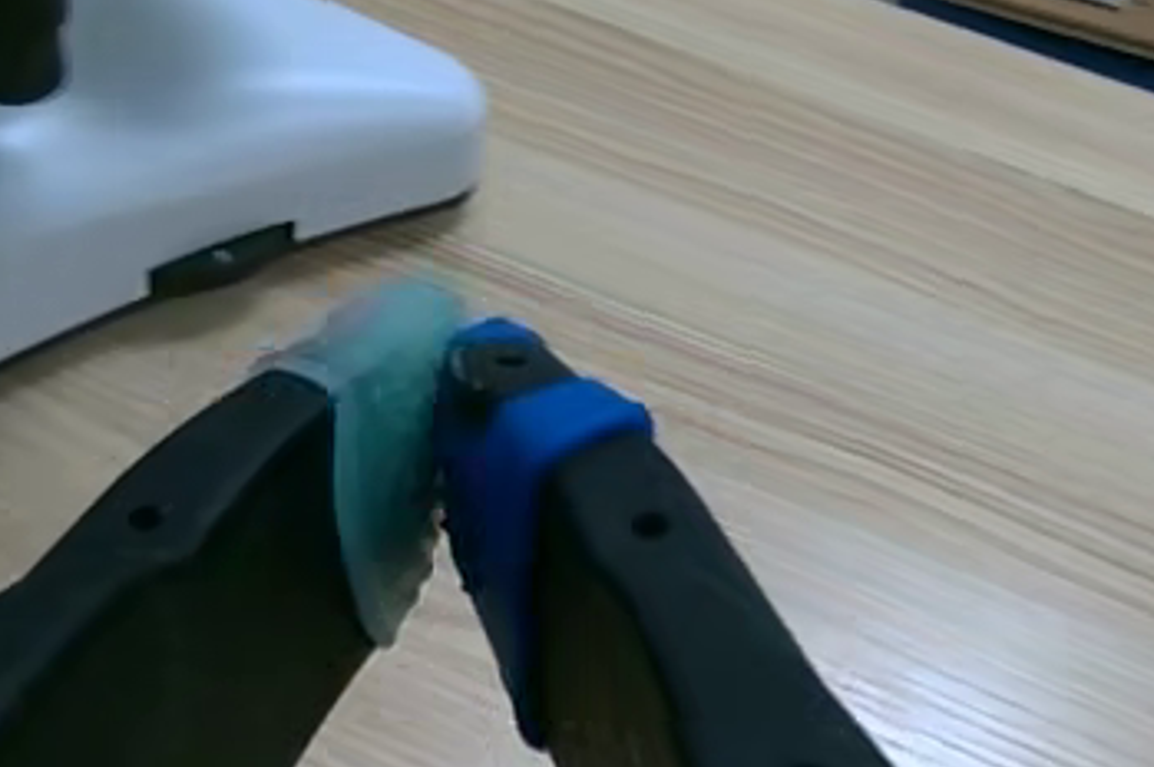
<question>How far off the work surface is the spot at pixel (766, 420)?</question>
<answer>Its height is 0.0 centimetres.</answer>
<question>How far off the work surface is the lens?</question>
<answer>The camera is at 27.6 centimetres.</answer>
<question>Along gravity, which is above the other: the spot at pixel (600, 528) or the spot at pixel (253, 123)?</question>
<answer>It's the spot at pixel (600, 528).</answer>
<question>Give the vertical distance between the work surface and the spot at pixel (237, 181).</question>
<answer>Its height is 3.8 centimetres.</answer>
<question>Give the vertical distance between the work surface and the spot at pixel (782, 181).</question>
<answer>Its height is 0.0 centimetres.</answer>
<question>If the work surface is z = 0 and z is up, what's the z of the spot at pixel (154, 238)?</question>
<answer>Its height is 2.9 centimetres.</answer>
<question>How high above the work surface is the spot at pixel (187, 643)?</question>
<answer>It's 19.5 centimetres up.</answer>
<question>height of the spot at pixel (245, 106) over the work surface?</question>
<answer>Its height is 5.0 centimetres.</answer>
